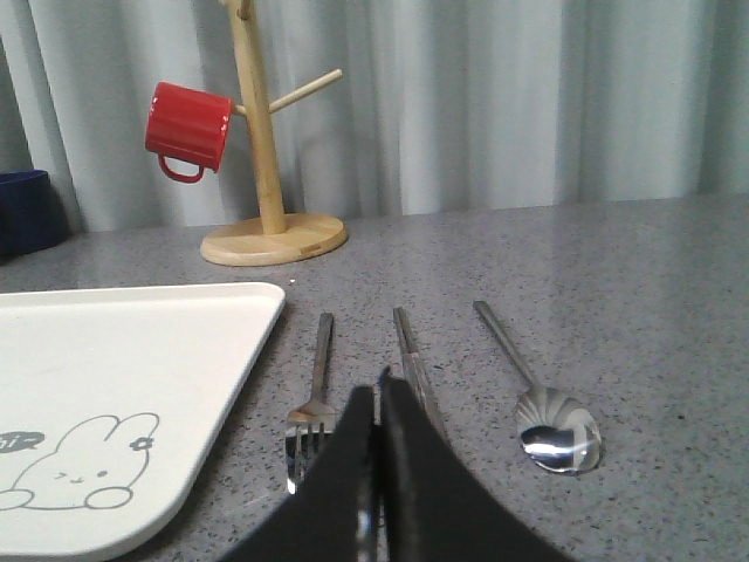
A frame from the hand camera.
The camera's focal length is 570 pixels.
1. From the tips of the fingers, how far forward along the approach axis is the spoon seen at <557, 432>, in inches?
5.1in
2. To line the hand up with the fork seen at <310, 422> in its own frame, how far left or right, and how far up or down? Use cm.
left 3.1cm and down 8.7cm
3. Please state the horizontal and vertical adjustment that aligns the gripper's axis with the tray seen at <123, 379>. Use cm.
left 15.4cm and down 11.6cm
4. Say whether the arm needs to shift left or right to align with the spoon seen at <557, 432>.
right
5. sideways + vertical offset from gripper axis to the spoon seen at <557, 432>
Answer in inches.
right 3.3in and down 3.8in
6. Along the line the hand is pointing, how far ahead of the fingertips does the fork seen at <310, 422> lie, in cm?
12.2cm
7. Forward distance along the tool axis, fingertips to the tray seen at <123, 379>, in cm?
20.6cm
